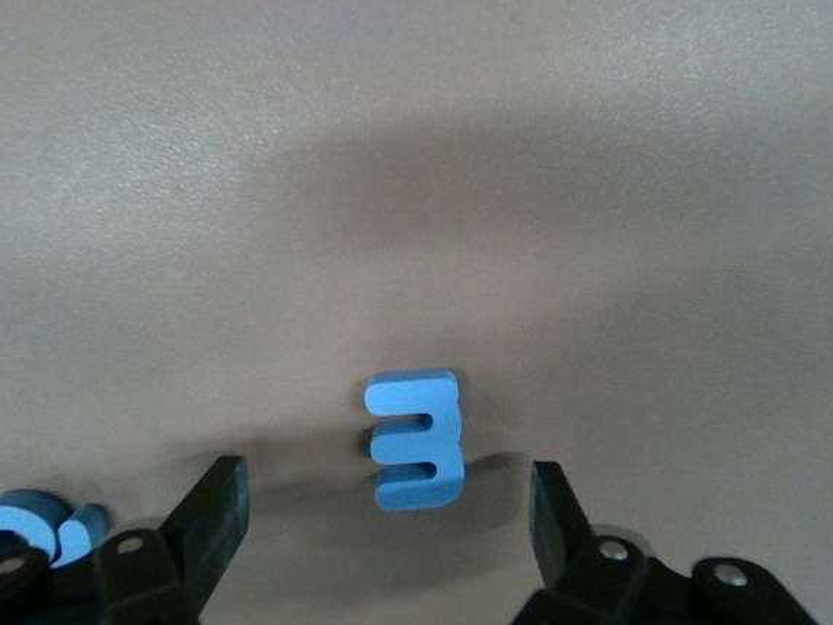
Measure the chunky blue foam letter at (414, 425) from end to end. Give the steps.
Physical size ≈ 3.7 cm
Edges: (409, 372), (422, 507)
Apparent size = √((422 − 409)² + (507 − 372)²) = 136 px
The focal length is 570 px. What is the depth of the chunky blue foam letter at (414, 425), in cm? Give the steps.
Distance = focal length × physical size ÷ apparent size = 570 × 3.7 ÷ 136 = 15.5 cm
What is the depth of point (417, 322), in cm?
14.9
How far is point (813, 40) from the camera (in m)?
0.139
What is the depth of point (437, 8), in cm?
13.4
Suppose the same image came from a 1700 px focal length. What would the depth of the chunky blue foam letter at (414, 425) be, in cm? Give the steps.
Distance = focal length × physical size ÷ apparent size = 1700 × 3.7 ÷ 136 = 46.2 cm
